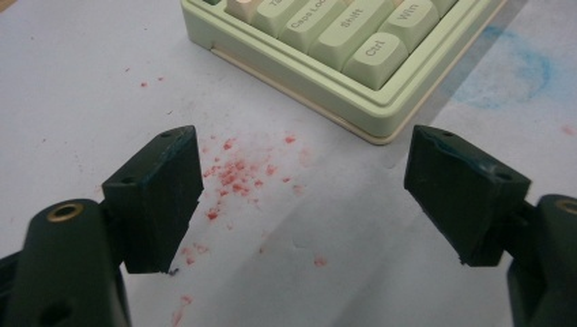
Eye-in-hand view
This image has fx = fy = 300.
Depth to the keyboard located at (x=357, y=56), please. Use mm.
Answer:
~118 millimeters
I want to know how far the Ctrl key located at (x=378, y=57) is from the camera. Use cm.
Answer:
~11.5 centimeters
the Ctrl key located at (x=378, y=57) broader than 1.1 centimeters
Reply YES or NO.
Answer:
YES
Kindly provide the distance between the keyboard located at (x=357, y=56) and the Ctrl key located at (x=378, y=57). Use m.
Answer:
~0.009 meters
